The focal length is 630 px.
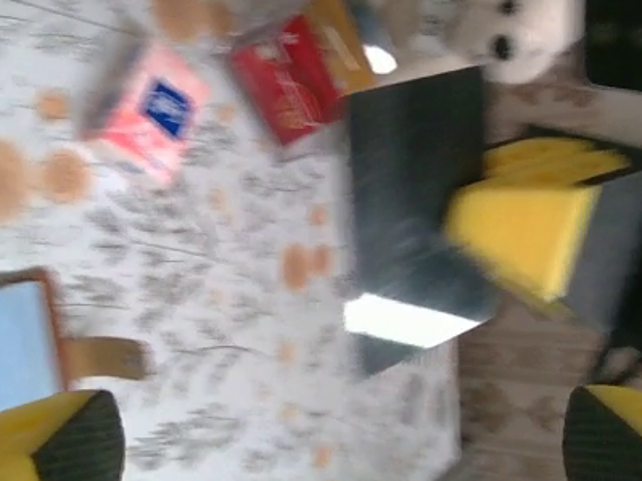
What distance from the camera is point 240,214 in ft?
1.506

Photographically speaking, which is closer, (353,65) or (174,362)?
(174,362)

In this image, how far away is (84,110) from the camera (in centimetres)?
34.5

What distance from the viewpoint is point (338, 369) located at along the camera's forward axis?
1.877 feet

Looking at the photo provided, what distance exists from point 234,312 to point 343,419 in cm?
18.4

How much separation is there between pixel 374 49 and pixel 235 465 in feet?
1.080

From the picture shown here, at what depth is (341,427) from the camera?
57.6 cm

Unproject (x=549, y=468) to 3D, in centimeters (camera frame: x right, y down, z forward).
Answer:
(28.9, 28.8, 81.0)

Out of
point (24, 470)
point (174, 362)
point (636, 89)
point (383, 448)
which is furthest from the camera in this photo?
point (383, 448)

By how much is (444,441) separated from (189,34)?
0.582 m

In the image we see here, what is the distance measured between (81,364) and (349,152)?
0.785 feet

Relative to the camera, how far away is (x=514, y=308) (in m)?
0.829

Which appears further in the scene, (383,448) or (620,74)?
(383,448)

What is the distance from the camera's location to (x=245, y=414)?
18.16 inches

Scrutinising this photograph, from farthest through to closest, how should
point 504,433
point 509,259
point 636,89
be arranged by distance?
point 504,433 > point 636,89 > point 509,259

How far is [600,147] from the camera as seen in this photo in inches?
8.35

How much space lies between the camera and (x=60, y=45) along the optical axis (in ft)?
1.088

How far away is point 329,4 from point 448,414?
53.6cm

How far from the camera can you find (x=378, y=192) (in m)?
0.168

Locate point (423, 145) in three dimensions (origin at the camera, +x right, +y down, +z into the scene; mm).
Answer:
(28, -26, 171)

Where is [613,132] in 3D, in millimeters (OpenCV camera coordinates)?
(112, -41, 234)

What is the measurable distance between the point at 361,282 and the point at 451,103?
0.056 meters

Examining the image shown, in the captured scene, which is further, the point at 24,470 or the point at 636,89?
the point at 636,89
